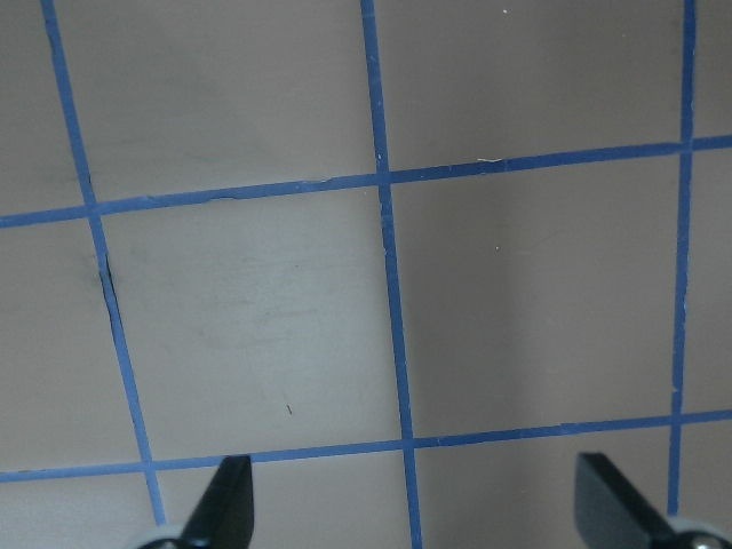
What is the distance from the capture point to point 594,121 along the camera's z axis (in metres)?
0.41

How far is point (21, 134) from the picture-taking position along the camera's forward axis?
41.9cm

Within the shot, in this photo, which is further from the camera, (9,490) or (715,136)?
(9,490)

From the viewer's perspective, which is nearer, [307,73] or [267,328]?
[307,73]

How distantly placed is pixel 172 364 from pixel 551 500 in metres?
0.37

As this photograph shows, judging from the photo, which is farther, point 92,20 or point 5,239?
point 5,239

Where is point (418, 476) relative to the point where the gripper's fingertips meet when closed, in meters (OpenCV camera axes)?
(0.031, 0.128, 0.326)

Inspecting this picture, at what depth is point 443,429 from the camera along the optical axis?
1.559 feet

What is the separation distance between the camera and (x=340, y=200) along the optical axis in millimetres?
429

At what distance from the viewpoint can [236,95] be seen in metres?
0.41

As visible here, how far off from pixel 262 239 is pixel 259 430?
6.89 inches

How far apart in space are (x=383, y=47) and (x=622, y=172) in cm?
21.3

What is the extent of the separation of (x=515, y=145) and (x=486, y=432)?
0.824ft

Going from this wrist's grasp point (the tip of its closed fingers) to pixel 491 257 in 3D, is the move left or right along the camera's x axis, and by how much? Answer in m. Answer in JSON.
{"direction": "right", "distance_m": 0.088}

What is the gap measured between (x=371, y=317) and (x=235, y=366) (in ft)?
0.42

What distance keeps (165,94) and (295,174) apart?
117mm

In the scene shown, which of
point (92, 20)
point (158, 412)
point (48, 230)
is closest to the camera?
point (92, 20)

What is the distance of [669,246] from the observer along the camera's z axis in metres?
0.43

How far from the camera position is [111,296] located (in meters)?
0.45

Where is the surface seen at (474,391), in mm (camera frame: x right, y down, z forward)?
(91, 104, 467)

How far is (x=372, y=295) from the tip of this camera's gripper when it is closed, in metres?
0.29

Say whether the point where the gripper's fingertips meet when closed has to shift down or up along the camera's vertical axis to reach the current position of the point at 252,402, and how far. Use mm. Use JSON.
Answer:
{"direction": "down", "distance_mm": 56}

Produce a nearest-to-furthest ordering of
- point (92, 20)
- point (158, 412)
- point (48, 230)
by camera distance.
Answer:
point (92, 20) → point (48, 230) → point (158, 412)

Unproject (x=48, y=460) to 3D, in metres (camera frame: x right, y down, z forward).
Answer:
(-0.298, 0.173, 0.487)

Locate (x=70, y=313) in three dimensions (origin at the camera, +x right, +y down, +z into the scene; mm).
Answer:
(-258, 35, 454)

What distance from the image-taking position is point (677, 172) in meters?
0.42

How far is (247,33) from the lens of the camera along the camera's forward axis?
1.314ft
